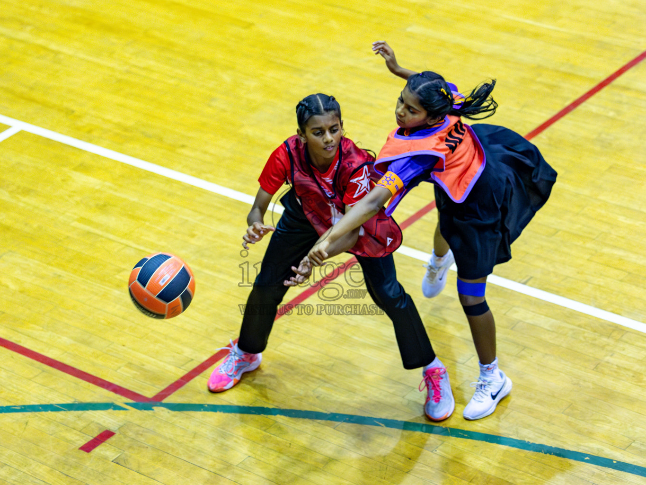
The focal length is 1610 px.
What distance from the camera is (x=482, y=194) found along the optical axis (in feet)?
25.6

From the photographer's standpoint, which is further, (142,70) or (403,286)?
(142,70)

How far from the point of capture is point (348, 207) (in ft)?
25.0

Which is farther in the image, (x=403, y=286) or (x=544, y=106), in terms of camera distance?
(x=544, y=106)

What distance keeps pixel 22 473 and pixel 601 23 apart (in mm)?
10614

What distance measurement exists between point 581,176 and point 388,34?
15.5 feet

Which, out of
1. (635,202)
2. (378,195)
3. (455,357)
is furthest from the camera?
(635,202)

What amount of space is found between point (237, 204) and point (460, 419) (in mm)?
3932

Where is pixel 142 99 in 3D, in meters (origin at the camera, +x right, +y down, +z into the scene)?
(-1.65, -1.31, 14.70)

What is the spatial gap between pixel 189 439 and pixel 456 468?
1.40 meters

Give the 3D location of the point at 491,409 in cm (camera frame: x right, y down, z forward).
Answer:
(89, 88, 854)

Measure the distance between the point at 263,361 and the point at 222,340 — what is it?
0.36m

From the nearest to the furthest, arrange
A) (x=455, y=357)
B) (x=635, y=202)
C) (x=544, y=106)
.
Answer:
1. (x=455, y=357)
2. (x=635, y=202)
3. (x=544, y=106)

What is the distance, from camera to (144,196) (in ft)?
40.0

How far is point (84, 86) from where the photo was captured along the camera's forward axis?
15117 mm

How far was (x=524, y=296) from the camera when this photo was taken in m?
10.2

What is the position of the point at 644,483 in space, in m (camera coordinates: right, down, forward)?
(1.55, 1.16, 7.77)

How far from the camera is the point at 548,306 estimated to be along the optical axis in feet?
32.9

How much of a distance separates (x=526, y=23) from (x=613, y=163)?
4604 millimetres

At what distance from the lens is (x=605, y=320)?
9786 mm

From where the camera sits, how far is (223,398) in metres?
8.87

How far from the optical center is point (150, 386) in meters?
8.99

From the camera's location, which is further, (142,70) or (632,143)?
(142,70)
